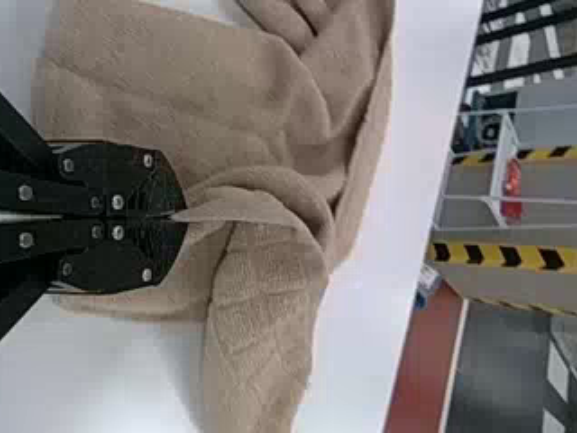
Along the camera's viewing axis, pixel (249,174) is 26.1 cm out.
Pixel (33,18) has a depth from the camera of 20.8 cm.
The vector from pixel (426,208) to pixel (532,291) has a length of 211.3 cm.
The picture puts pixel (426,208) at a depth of 54.0 cm.
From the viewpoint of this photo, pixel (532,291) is 218.9 cm away.
